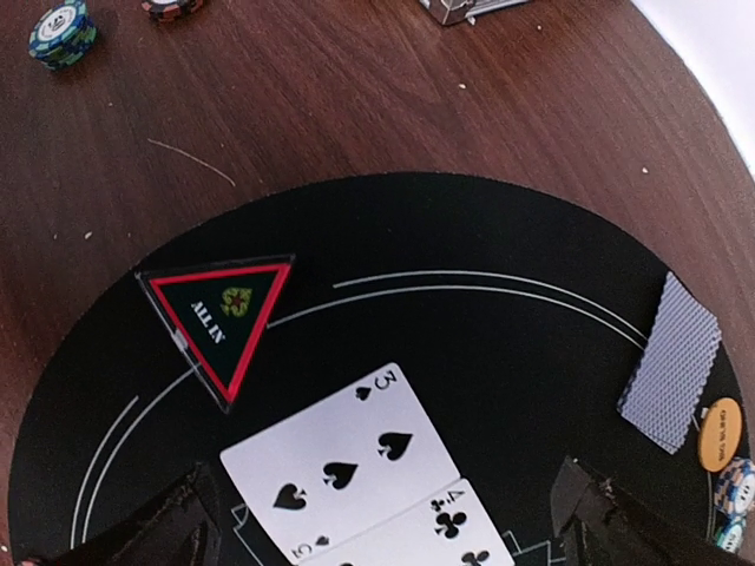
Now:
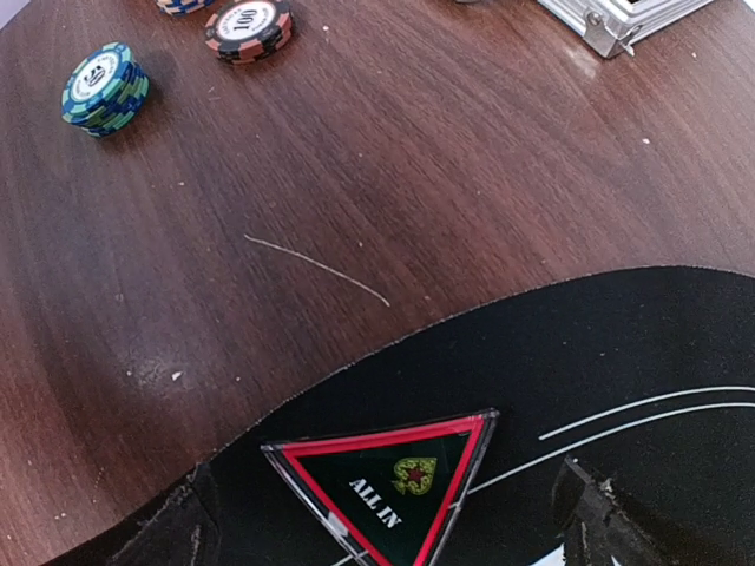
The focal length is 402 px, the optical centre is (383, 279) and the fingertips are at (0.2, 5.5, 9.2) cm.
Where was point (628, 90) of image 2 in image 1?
[457, 49]
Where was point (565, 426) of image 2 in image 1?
[356, 279]
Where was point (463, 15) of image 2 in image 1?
out of view
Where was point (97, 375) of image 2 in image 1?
[32, 240]
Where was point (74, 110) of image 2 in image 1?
[39, 47]
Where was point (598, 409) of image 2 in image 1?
[385, 271]
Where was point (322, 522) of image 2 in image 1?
[171, 336]
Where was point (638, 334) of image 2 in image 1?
[425, 219]
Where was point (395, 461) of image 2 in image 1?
[223, 289]
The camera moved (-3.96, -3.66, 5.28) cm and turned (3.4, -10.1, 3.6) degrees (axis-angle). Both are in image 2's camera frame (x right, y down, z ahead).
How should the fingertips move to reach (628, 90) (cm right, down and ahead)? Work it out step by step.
Match in image 1: (457, 49)
Lens distortion: too large to triangulate
Depth by eye ≈ 13.9 cm
Right of the camera ≈ 10.7 cm
Down from the camera ≈ -8.3 cm
Offset = (right, down, depth) − fingertips = (10.7, -8.3, 13.9) − (0.2, 5.5, 9.2) = (10.5, -13.8, 4.7) cm
If I closed now, would that point be between the fingertips? no
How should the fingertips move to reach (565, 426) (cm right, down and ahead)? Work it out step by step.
Match in image 1: (356, 279)
Lens distortion: too large to triangulate
Depth by eye ≈ 11.2 cm
Right of the camera ≈ 5.8 cm
Down from the camera ≈ 4.6 cm
Offset = (right, down, depth) − fingertips = (5.8, 4.6, 11.2) − (0.2, 5.5, 9.2) = (5.6, -0.9, 2.0) cm
If I closed now, would that point be between the fingertips? no
